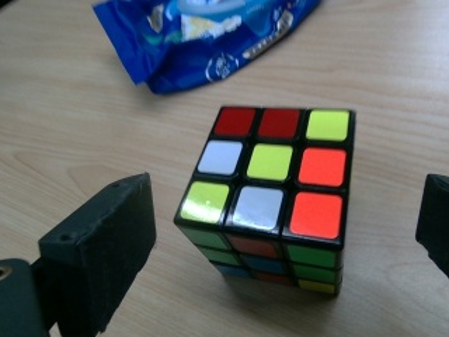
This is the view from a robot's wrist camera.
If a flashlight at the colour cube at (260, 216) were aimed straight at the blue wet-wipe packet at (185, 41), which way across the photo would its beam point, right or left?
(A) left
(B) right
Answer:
A
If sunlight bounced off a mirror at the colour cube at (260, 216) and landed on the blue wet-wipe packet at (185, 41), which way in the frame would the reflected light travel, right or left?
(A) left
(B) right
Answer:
A
